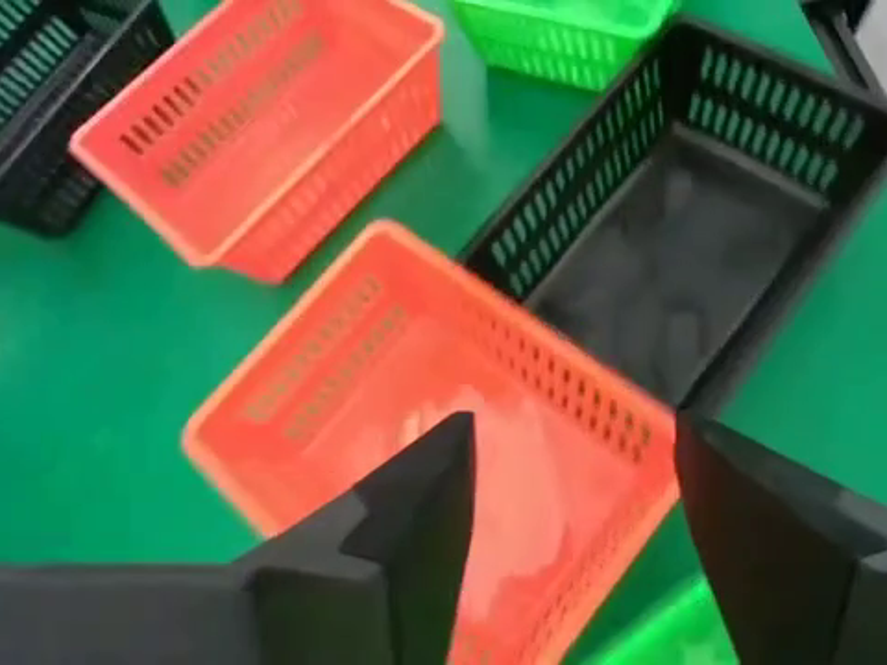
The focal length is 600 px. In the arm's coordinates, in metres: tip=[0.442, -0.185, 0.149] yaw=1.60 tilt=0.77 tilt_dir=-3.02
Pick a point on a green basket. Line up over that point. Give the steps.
Green basket: at (560, 39)
Where the gripper would land: (580, 530)
Offset right in the image ≈ 0.001 m
Offset up in the image ≈ 0.213 m
Image right, in the arm's axes = (cos(yaw), sin(yaw)) = (cos(1.60), sin(1.60)) = (-0.029, 1.000)
Image up, in the arm's axes = (-sin(yaw), cos(yaw)) = (-1.000, -0.029)
Move = offset right · image right + offset up · image up = 0.001 · (-0.029, 1.000) + 0.213 · (-1.000, -0.029) = (-0.213, -0.005) m
Target = tip + move = (0.442, -0.185) + (-0.213, -0.005) = (0.229, -0.190) m
Distance to move = √((-0.213)² + (-0.005)²) = 0.213 m
Already lined up (within 0.02 m)? 0.213 ≥ 0.02, so no
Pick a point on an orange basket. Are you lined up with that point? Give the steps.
Orange basket: at (278, 111)
Where the gripper would land: (580, 530)
Offset right in the image ≈ -0.159 m
Offset up in the image ≈ 0.228 m
Image right, in the arm's axes = (cos(yaw), sin(yaw)) = (cos(1.60), sin(1.60)) = (-0.029, 1.000)
Image up, in the arm's axes = (-sin(yaw), cos(yaw)) = (-1.000, -0.029)
Move = offset right · image right + offset up · image up = -0.159 · (-0.029, 1.000) + 0.228 · (-1.000, -0.029) = (-0.223, -0.166) m
Target = tip + move = (0.442, -0.185) + (-0.223, -0.166) = (0.219, -0.351) m
Distance to move = √((-0.223)² + (-0.166)²) = 0.278 m
Lined up (within 0.02 m)? 0.278 ≥ 0.02, so no
